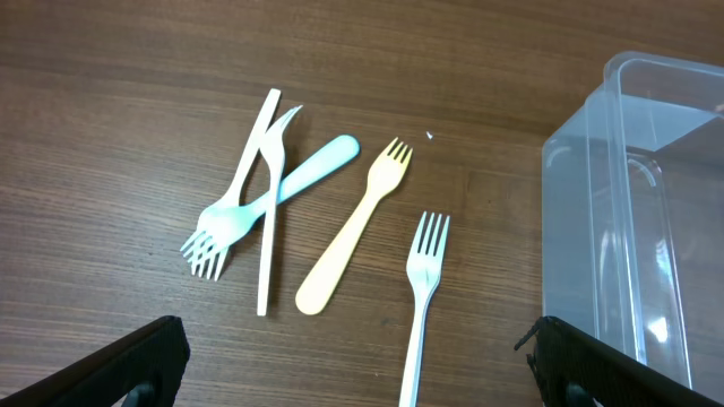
In the gripper's forward direction, the gap from the tips to the cream handle near 318,287 measures 14.1 centimeters.
In this image, the cream handle near 318,287 sits on the gripper's left.
The white fork near 425,254 sits 19.4 centimeters from the gripper's fingertips.
